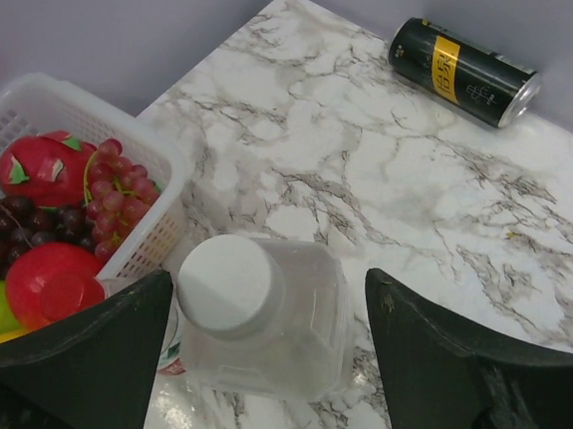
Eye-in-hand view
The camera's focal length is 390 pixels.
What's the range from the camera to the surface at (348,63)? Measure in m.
0.480 m
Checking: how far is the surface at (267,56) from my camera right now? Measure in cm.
51.0 cm
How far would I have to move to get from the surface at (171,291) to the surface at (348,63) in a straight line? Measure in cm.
41.2 cm
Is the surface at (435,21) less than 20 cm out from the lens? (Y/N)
N
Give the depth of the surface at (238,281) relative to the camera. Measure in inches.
5.7 in
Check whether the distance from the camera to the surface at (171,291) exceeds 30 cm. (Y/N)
N
